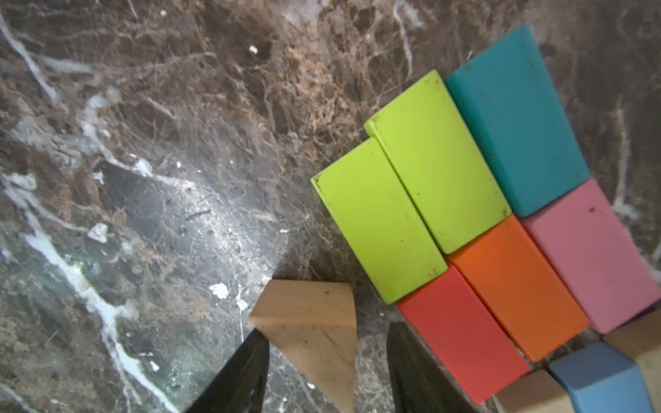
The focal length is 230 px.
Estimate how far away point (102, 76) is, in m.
0.100
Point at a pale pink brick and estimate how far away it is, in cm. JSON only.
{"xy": [590, 257], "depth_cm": 9.4}
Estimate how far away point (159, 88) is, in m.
0.100
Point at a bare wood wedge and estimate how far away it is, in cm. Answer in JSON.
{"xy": [311, 322], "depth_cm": 8.6}
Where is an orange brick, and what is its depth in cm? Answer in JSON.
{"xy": [518, 285], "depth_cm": 9.6}
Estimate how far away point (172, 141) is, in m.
0.104
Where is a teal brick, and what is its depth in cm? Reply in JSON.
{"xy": [515, 118], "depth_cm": 8.6}
